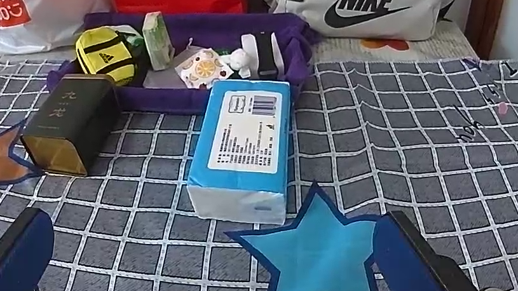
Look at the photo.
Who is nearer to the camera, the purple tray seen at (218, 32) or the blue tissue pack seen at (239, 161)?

blue tissue pack

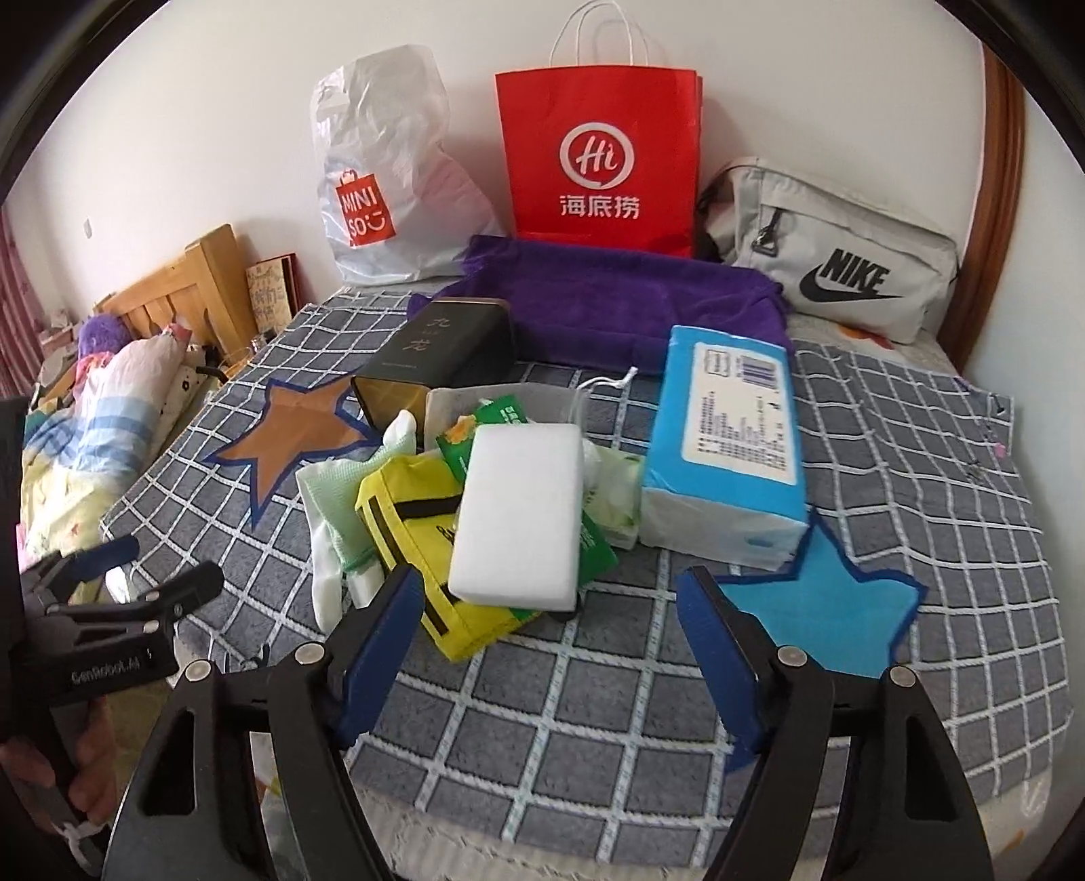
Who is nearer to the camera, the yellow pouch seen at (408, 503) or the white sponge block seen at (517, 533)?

white sponge block

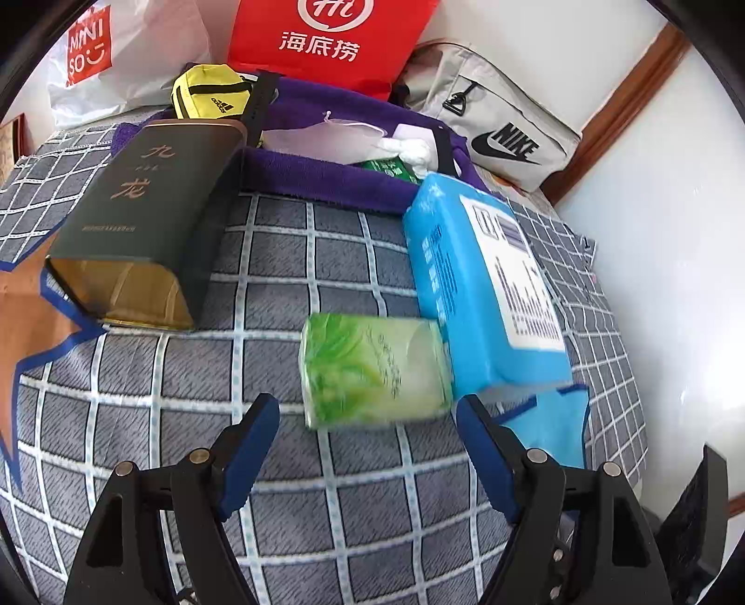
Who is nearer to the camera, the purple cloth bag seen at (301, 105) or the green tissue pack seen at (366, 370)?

green tissue pack

